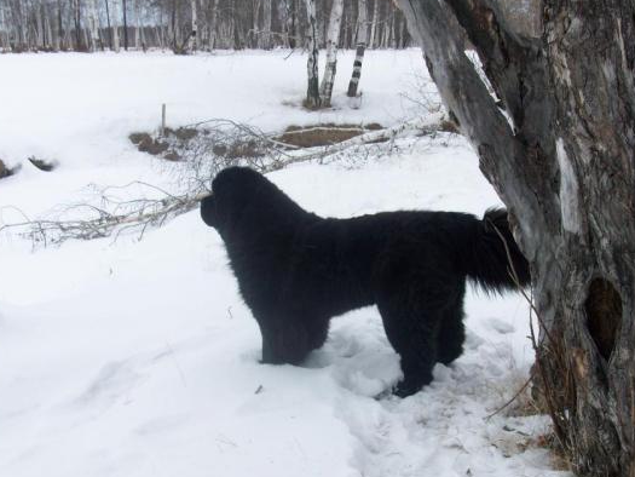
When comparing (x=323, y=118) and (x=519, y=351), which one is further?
(x=323, y=118)

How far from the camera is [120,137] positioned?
18133mm

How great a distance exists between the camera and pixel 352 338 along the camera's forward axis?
14.2 ft

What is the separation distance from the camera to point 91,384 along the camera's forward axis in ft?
12.0

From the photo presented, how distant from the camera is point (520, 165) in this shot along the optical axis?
263 centimetres

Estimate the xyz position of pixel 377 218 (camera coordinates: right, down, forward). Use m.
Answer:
(0.41, -0.13, 3.70)

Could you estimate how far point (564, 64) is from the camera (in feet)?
6.95

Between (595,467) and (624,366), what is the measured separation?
489 mm

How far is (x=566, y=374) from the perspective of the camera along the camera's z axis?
2.48m

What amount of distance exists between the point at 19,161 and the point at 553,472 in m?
17.1

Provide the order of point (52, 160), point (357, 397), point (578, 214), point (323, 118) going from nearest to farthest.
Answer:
point (578, 214) < point (357, 397) < point (52, 160) < point (323, 118)

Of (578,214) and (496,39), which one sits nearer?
(578,214)

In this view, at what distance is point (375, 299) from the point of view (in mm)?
3621

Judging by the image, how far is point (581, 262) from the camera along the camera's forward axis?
7.32ft

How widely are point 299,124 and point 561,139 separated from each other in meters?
17.5

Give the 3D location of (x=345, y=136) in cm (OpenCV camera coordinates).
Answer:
(86, -313, 1695)

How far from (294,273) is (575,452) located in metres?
2.02

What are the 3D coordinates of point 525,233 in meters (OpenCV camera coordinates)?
(1.02, -0.03, 2.70)

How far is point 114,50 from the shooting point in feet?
112

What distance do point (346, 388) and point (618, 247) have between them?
6.46ft

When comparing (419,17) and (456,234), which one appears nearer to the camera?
(419,17)

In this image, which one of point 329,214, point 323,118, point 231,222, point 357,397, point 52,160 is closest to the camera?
point 357,397

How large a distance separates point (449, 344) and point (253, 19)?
126ft
